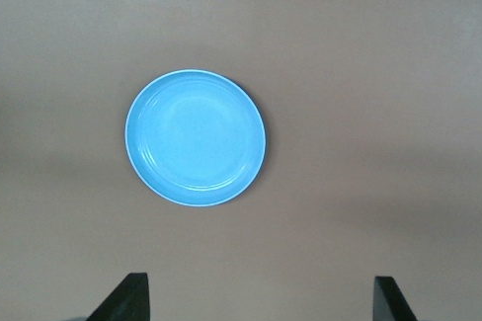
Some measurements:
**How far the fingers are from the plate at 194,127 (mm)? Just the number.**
413

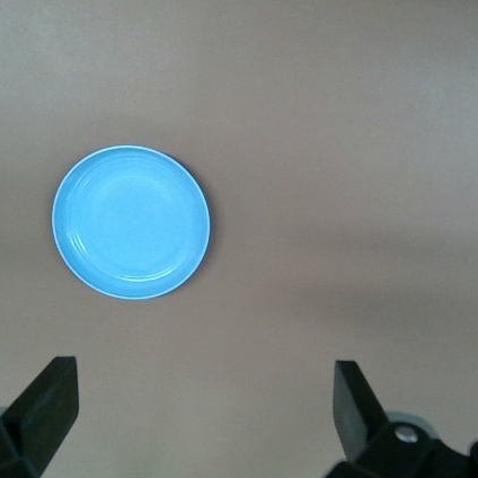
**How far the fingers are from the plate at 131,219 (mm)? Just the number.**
418

